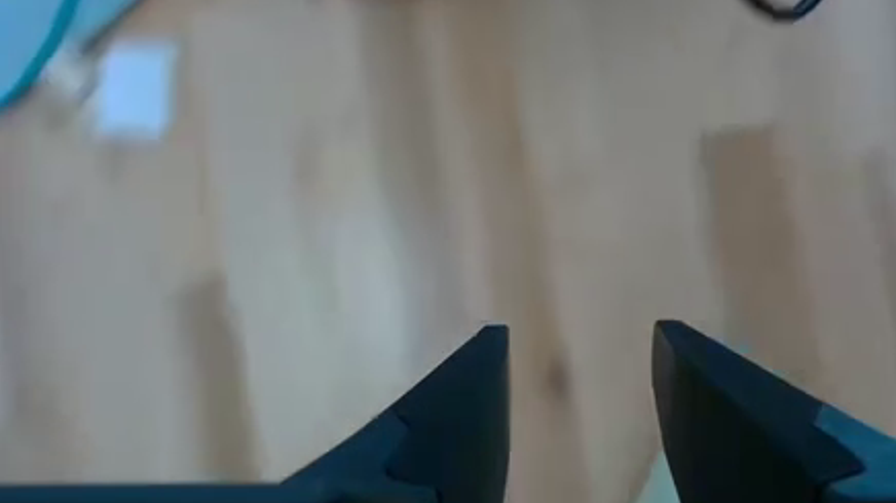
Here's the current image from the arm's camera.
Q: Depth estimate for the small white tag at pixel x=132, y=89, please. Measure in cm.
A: 36.5 cm.
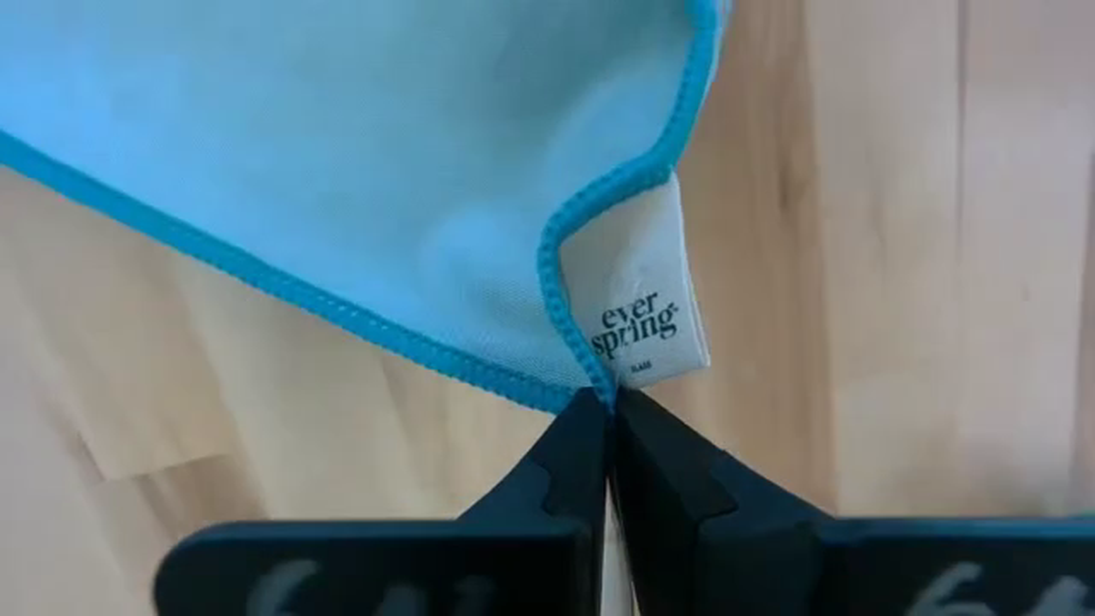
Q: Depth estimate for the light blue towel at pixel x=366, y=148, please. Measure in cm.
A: 13.9 cm.
